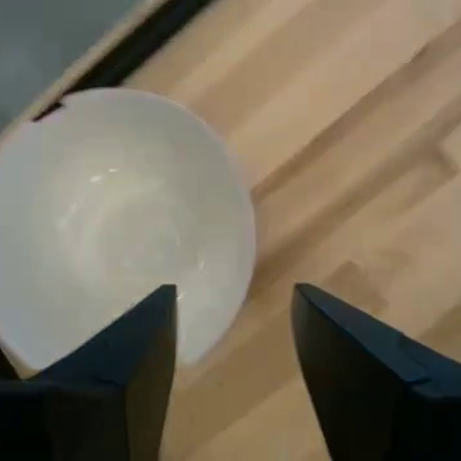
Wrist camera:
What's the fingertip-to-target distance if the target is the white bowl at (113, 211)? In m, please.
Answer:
approx. 0.234 meters
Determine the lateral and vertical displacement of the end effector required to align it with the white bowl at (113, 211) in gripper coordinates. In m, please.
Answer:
left by 0.071 meters; down by 0.040 meters
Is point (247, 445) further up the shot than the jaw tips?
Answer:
no
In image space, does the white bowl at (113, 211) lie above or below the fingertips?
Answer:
above
